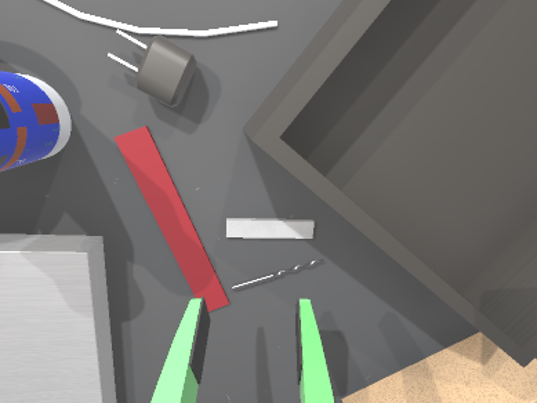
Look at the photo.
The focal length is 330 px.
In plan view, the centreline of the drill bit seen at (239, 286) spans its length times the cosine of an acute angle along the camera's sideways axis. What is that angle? 15 degrees.
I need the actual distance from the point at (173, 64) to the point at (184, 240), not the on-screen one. 11.1 cm.
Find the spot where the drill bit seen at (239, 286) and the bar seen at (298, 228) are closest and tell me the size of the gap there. 1.9 cm.
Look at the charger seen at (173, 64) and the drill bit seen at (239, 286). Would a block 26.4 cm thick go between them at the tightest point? No.
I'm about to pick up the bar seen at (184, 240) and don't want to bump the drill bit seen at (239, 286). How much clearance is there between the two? 0.7 cm.
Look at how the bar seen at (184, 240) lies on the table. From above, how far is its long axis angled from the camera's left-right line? 71 degrees.
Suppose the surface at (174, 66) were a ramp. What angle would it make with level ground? 3 degrees.
